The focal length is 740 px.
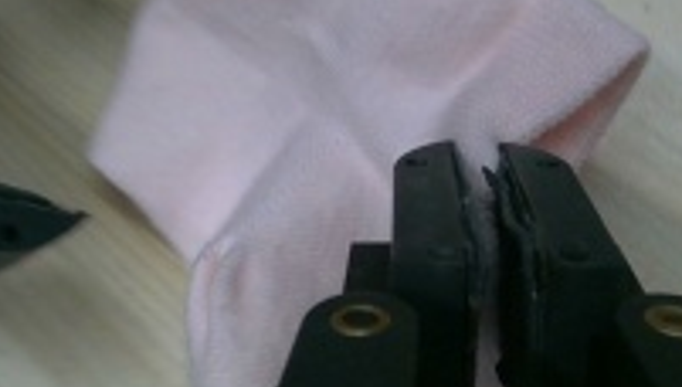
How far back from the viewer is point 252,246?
0.10 m

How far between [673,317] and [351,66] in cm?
5.8

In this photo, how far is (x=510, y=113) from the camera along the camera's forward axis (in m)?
0.10

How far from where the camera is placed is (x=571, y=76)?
0.10m

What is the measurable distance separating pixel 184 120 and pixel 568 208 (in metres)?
0.07

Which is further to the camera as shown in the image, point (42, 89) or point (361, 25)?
point (42, 89)

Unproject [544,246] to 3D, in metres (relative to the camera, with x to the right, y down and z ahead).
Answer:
(0.021, 0.005, 0.073)

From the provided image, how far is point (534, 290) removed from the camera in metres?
0.07

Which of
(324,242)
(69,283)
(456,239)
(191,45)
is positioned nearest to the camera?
(456,239)

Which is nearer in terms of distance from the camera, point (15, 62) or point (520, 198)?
point (520, 198)

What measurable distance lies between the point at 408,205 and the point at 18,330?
10.0cm

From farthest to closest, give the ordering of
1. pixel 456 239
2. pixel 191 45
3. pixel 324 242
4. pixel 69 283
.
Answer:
pixel 69 283 → pixel 191 45 → pixel 324 242 → pixel 456 239

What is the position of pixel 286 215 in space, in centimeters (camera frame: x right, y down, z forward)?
(-0.7, 0.3, 9.9)

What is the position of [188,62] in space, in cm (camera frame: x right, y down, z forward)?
(-2.4, -2.1, 12.2)

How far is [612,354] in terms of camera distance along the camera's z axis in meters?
0.07

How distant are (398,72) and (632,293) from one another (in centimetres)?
4.6

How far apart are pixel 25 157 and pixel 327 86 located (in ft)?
0.26

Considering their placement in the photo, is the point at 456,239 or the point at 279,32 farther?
the point at 279,32

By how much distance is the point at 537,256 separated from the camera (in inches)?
2.91

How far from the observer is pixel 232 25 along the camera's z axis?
0.12m

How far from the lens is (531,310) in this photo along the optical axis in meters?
0.07

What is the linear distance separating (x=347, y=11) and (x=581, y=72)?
0.04 m

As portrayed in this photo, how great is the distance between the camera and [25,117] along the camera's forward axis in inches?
6.32
